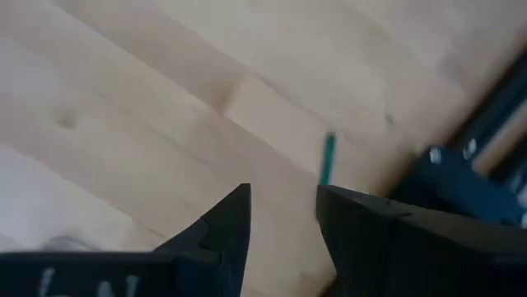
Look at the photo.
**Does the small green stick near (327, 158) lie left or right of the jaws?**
Right

